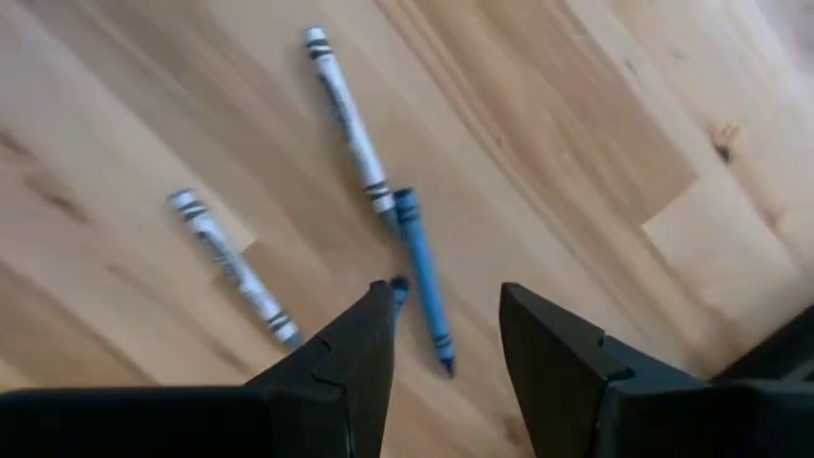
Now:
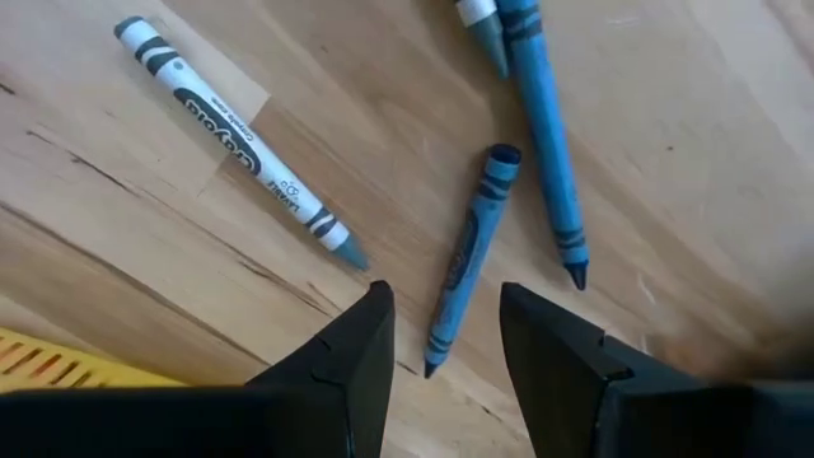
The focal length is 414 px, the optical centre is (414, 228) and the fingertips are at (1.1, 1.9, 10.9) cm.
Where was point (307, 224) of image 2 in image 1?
[267, 321]
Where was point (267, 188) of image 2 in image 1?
[244, 296]
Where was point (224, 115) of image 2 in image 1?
[226, 249]
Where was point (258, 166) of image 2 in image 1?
[240, 281]
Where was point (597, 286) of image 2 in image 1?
[463, 377]
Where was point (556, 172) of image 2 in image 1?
[432, 297]
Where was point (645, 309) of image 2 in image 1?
[499, 397]
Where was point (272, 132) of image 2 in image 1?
[254, 261]
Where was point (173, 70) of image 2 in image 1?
[200, 220]
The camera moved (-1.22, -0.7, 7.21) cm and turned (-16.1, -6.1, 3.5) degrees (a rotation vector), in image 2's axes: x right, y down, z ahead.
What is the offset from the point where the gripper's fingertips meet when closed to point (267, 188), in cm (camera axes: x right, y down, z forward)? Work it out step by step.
Match in image 1: (244, 296)
Lens distortion: small
Corrected for the turn = (244, 296) rotated by (16.1, 6.1, -3.5) degrees = (296, 187)
Shift in x = 296 - 267 = 29 px
Pixels from centre = 296 - 414 = -118 px
Depth = (focal length * move right - pixels from centre * move ahead) / shift = (414 * (-1.22) - (-118) * 7.21) / 29 = (-505.08 - (-850.78)) / 29 = 345.7 / 29 = 11.9 cm
Right of the camera = (x - centre x) * depth / focal length = (267 - 414) * 11.9 / 414 = -4.2 cm
Down from the camera = (y - centre y) * depth / focal length = (188 - 228) * 11.9 / 414 = -1.1 cm
From the fingertips = (right, down, depth) - fingertips = (-4.2, -1.1, 11.9) - (1.1, 1.9, 10.9) = (-5.3, -3.0, 1.0) cm
If I closed now, would that point be between the fingertips? no
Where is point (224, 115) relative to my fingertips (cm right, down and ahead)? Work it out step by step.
Match in image 1: (226, 249)
Lens distortion: small
Corrected for the turn = (226, 249) rotated by (16.1, 6.1, -3.5) degrees = (272, 143)
Shift in x = 272 - 224 = 48 px
Pixels from centre = 272 - 414 = -142 px
Depth = (focal length * move right - pixels from centre * move ahead) / shift = (414 * (-1.22) - (-142) * 7.21) / 48 = (-505.08 - (-1023.82)) / 48 = 518.74 / 48 = 10.8 cm
Right of the camera = (x - centre x) * depth / focal length = (224 - 414) * 10.8 / 414 = -5.0 cm
Down from the camera = (y - centre y) * depth / focal length = (115 - 228) * 10.8 / 414 = -2.9 cm
From the fingertips = (right, down, depth) - fingertips = (-5.0, -2.9, 10.8) - (1.1, 1.9, 10.9) = (-6.1, -4.8, -0.1) cm
If I closed now, would that point be between the fingertips? no
